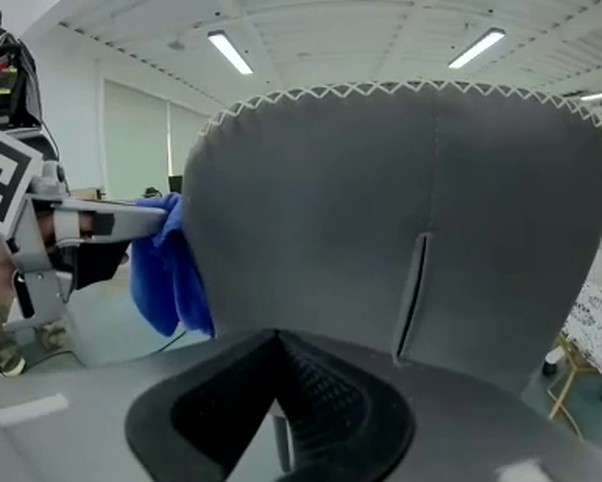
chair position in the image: [400, 230]
